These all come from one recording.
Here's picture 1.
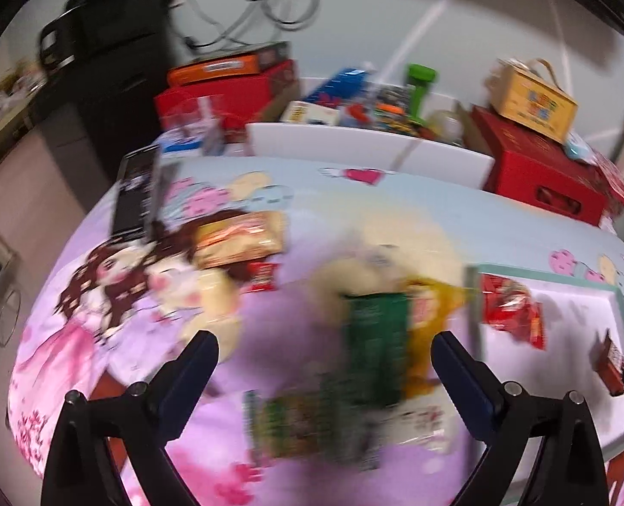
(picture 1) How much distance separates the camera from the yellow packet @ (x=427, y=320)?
0.18 m.
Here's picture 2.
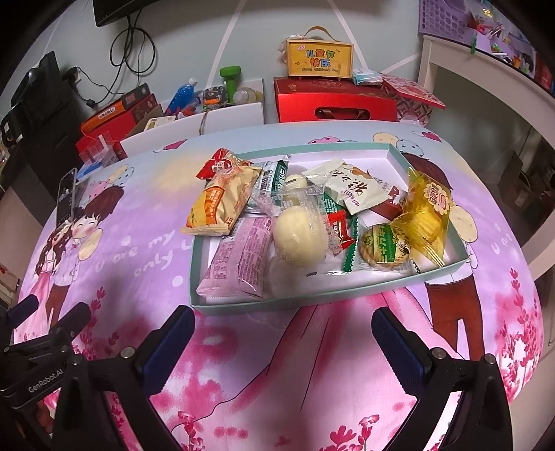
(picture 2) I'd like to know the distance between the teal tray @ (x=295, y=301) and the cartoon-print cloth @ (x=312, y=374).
0.07 m.
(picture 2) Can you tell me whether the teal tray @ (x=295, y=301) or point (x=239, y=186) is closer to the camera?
The teal tray @ (x=295, y=301).
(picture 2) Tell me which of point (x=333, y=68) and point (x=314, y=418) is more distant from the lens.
Point (x=333, y=68).
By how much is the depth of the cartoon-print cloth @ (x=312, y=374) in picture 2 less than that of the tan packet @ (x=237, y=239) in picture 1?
0.10 m.
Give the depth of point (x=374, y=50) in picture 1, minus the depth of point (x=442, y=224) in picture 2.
0.32 m.
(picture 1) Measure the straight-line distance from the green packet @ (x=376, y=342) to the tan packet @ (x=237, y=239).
0.16 m.
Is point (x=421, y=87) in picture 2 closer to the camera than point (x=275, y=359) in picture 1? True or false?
False.
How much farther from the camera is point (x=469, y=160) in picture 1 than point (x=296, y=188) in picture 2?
0.12 m.
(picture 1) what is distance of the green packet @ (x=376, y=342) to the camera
0.15 m.
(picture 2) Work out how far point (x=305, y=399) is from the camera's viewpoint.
0.14 m.
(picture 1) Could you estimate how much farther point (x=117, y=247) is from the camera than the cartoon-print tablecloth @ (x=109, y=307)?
0.05 m.
